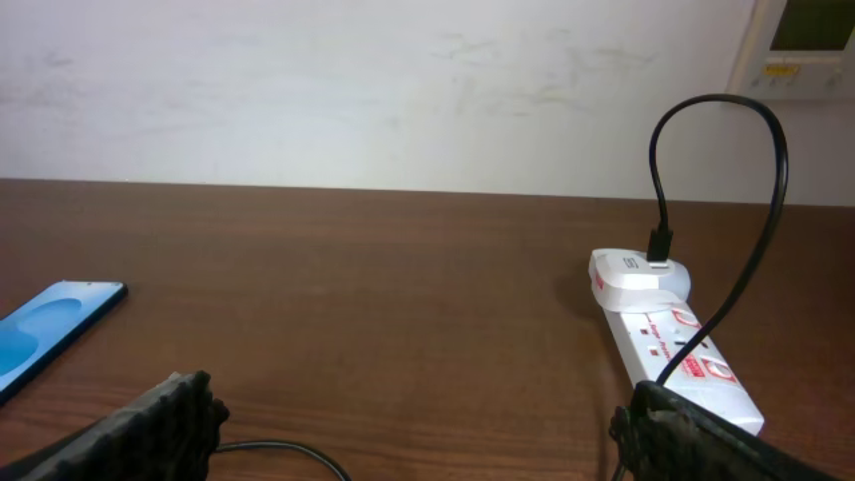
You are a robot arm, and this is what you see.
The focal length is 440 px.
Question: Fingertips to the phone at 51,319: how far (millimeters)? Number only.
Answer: 422

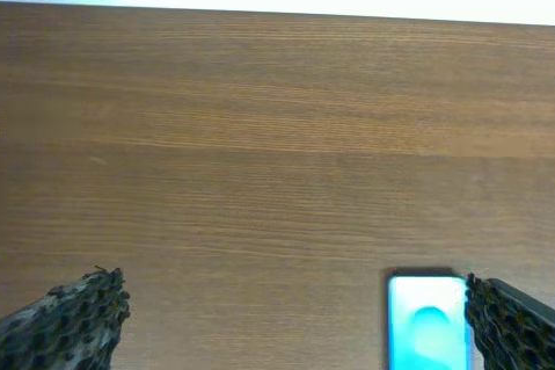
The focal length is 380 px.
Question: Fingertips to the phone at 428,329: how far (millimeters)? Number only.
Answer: 306

